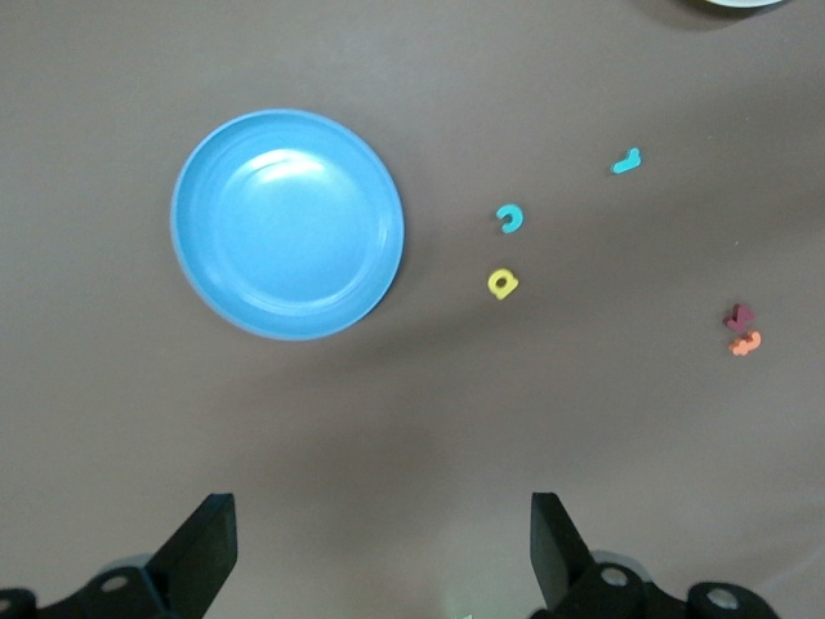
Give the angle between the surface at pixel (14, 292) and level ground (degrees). 0
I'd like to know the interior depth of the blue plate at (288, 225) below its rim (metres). 0.02
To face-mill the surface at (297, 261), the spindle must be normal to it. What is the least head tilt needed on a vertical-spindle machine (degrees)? 1
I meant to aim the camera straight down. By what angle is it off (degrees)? 17
